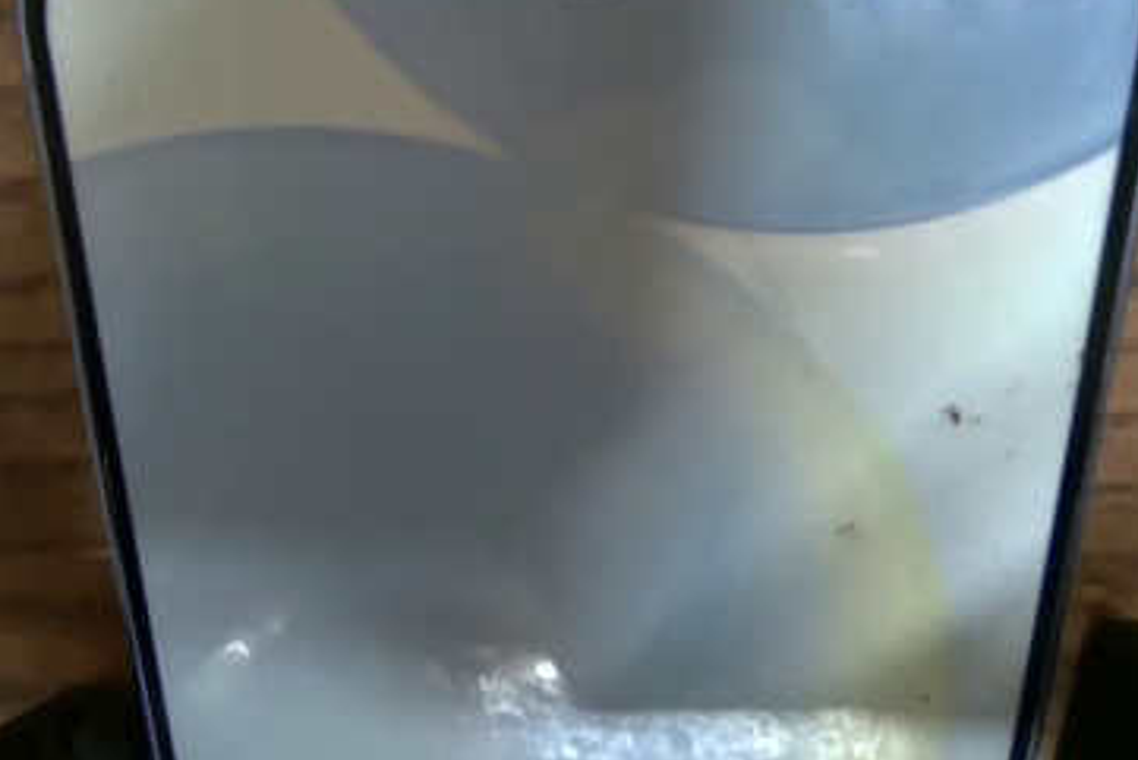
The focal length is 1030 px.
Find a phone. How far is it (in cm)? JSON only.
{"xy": [600, 175], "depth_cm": 6.7}
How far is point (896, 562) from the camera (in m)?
0.077
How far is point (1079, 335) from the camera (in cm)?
7.0
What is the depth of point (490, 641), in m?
0.080
